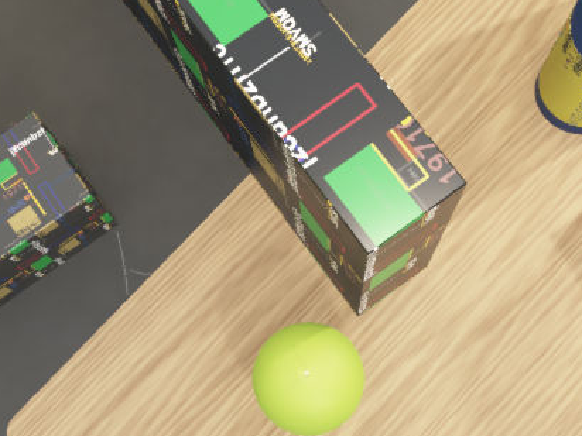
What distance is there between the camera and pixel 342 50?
18.58 inches

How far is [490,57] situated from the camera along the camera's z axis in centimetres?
68.6

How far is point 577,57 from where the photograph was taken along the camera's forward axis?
0.578 meters

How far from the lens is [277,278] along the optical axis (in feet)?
2.159

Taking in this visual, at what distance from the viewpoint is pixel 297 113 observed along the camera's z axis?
466 mm

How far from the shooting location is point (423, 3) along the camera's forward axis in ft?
2.287

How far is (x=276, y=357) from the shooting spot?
59.1 cm

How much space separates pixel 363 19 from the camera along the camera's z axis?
2.287ft
